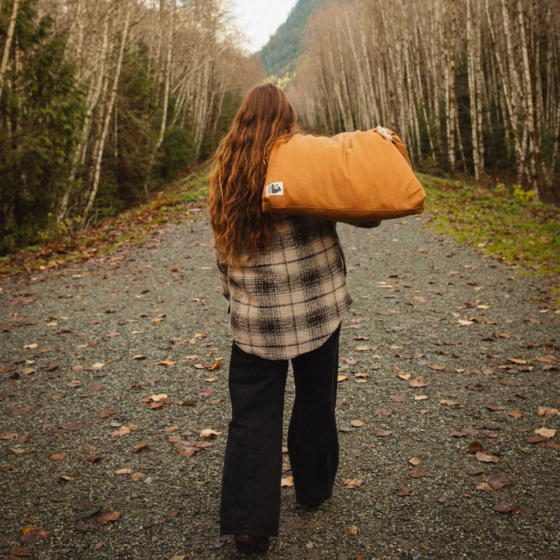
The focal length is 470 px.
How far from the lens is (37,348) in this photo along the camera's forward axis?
5062mm

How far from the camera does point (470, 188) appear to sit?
49.7 feet

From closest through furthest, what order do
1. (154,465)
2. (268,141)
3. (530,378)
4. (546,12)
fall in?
(268,141), (154,465), (530,378), (546,12)

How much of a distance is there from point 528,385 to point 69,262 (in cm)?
811

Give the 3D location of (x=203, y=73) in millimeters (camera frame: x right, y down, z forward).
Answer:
(-4558, -12364, 27809)

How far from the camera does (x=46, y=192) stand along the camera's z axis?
9480mm

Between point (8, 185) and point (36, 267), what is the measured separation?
69.0 inches

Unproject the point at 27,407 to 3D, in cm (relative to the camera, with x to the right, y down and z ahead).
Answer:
(-208, 105, 383)

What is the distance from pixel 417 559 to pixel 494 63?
21.4 meters

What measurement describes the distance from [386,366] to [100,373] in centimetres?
275

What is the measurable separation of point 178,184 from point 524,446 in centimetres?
1940

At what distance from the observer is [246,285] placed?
210cm

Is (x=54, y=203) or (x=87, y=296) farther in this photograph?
(x=54, y=203)

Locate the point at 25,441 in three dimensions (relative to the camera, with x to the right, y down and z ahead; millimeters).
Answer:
(-1832, 1160, 3356)

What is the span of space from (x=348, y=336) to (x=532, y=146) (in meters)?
11.4

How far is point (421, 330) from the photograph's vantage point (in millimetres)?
5270

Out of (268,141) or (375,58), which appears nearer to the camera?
(268,141)

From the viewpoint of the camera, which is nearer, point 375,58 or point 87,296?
point 87,296

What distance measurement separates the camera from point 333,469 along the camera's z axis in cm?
257

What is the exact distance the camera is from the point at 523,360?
436 cm

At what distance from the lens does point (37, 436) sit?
3.42 metres

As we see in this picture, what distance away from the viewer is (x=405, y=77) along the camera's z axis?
30.1 metres

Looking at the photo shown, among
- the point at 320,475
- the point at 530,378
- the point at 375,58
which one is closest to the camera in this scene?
the point at 320,475
